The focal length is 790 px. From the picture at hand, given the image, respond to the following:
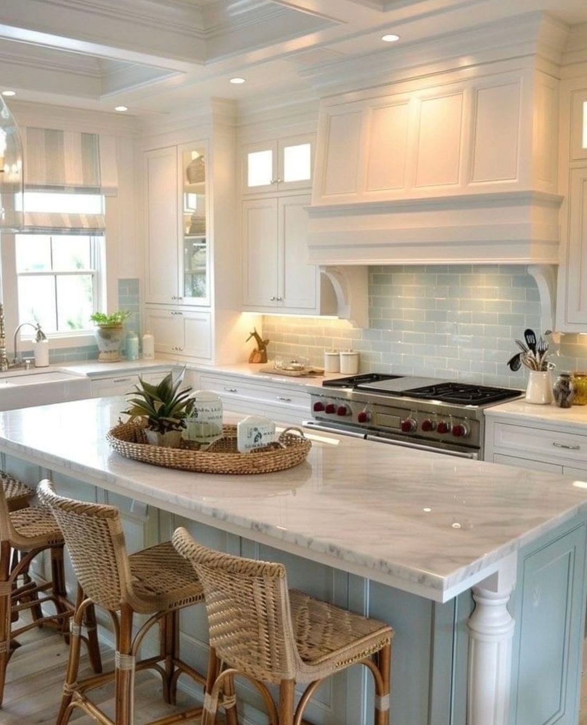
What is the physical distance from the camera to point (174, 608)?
2426 mm

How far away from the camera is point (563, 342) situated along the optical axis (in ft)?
14.0

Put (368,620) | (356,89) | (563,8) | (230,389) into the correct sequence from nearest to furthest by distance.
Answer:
1. (368,620)
2. (563,8)
3. (356,89)
4. (230,389)

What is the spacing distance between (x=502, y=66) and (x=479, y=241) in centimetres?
85

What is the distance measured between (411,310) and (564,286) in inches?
44.8

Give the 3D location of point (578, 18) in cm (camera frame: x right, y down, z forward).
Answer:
(135, -163, 373)

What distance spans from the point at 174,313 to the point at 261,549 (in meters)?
3.63

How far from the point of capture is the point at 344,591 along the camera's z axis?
2.31 meters

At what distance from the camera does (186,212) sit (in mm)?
5781

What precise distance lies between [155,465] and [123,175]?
3871 millimetres

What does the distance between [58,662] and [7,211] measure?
1959mm

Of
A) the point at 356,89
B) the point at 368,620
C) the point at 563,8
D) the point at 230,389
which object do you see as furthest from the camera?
the point at 230,389

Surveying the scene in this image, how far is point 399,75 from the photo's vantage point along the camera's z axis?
427 centimetres

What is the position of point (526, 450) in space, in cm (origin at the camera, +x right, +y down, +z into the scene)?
(114, 43, 384)

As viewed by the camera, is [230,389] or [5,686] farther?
[230,389]

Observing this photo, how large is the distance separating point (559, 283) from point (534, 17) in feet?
4.22

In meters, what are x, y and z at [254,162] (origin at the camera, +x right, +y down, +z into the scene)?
(-0.28, -1.40, 5.50)

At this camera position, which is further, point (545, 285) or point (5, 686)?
point (545, 285)

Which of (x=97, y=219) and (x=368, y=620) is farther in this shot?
(x=97, y=219)

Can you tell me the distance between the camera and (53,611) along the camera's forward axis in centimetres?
371

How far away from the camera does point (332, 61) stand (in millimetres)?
4449

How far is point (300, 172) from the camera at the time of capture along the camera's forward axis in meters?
5.18

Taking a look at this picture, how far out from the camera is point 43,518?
3141mm
